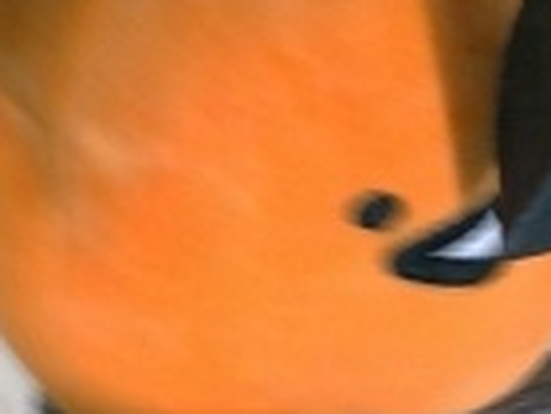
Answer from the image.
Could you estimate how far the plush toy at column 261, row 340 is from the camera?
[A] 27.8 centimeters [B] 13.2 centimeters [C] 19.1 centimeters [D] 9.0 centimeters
B
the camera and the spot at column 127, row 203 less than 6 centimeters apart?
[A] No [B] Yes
A
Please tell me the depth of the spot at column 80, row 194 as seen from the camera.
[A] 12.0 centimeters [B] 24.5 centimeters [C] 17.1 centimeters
A
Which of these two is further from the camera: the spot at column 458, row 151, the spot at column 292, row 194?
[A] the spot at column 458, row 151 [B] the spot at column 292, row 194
B
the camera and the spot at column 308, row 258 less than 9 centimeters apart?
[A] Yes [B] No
B
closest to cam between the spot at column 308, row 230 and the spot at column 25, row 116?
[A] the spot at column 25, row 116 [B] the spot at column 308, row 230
A
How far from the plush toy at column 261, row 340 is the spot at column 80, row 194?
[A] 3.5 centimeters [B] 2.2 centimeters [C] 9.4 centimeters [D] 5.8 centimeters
A
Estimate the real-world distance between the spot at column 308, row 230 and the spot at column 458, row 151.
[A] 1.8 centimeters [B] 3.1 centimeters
B
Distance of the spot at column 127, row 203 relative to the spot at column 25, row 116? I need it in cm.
2.2 centimeters.
